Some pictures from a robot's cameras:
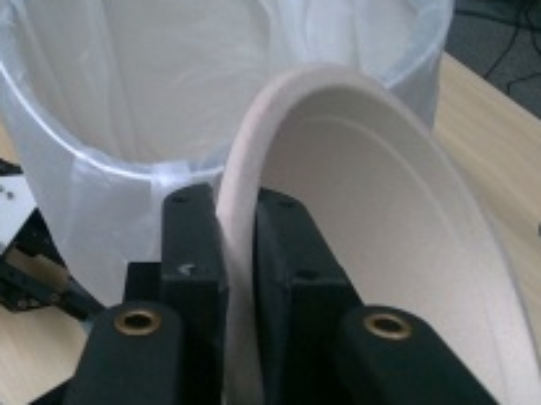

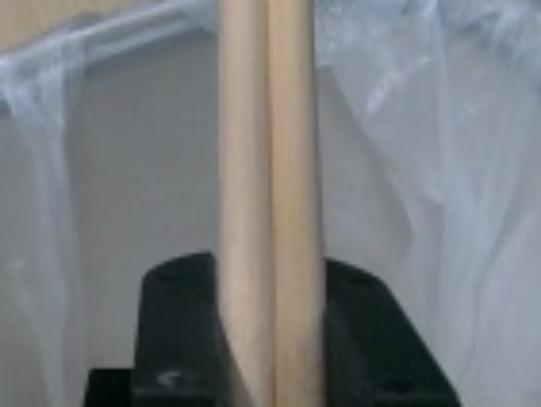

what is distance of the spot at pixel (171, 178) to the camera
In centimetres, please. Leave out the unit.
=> 26.1
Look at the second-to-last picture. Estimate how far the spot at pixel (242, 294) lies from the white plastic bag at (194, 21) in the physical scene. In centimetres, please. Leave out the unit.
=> 32.9
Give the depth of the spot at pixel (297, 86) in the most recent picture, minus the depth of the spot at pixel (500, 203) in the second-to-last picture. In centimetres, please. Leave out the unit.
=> -40.3
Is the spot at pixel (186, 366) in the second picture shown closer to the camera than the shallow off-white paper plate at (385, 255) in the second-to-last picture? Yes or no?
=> yes
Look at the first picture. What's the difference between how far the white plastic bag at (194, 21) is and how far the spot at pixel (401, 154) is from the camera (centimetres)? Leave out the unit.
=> 18.2
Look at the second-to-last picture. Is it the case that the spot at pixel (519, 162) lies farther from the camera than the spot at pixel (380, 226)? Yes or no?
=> yes
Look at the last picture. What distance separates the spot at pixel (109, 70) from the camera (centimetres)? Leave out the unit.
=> 20.2
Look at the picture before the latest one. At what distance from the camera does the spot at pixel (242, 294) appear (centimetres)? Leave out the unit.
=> 9.1
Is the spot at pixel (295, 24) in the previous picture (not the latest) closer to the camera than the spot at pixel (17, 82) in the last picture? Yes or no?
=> no
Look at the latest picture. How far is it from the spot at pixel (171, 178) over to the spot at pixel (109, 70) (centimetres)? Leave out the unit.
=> 6.4
